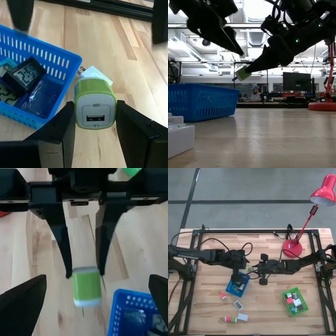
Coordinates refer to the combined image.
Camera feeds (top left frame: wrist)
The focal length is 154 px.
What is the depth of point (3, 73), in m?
0.222
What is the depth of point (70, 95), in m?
0.245
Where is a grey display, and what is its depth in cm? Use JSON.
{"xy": [27, 72], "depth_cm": 21.6}
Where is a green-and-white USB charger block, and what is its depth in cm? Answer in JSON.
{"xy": [95, 108], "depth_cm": 10.2}
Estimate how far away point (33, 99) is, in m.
0.204
